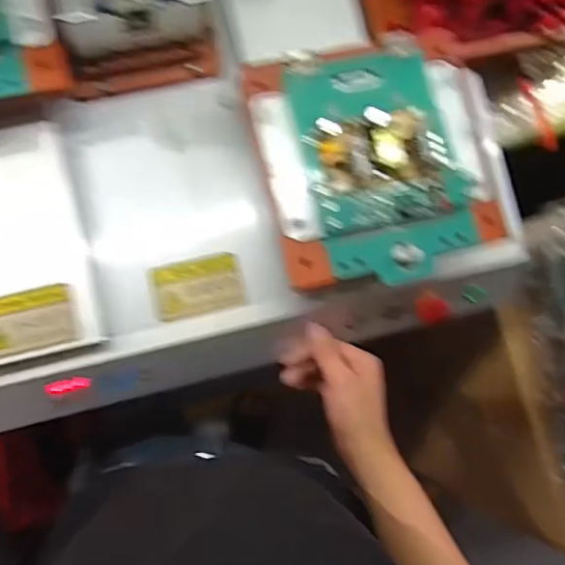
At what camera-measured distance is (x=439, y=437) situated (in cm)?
97.1

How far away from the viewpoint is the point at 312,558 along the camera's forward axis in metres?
0.33

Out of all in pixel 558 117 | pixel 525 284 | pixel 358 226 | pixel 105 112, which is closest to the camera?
pixel 358 226

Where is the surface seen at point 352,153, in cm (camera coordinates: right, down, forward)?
(5.7, -10.3, 45.6)

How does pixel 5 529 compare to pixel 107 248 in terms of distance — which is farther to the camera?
pixel 5 529

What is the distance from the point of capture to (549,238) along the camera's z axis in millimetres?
586

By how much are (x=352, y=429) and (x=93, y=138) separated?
13.91 inches

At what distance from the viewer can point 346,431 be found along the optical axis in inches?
19.16

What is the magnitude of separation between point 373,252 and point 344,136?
0.10 metres

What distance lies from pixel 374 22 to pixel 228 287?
328 millimetres

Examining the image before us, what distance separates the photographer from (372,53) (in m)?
0.49

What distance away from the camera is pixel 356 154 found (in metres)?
0.46

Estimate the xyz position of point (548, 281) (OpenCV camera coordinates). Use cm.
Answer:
(28.7, 0.2, 59.6)

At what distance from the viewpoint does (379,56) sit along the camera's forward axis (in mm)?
495

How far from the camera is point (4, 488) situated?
865 mm

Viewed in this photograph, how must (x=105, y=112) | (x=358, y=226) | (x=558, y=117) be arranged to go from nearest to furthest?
(x=358, y=226), (x=105, y=112), (x=558, y=117)

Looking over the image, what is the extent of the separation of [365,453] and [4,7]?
48.0cm

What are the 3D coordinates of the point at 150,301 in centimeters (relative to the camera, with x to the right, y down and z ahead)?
(-12.2, 2.0, 49.8)

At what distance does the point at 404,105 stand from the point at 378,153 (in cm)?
5.6

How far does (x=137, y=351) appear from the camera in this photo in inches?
19.35

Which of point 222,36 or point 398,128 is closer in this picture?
point 398,128

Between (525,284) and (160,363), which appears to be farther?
(525,284)

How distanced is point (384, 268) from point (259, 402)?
2.924ft
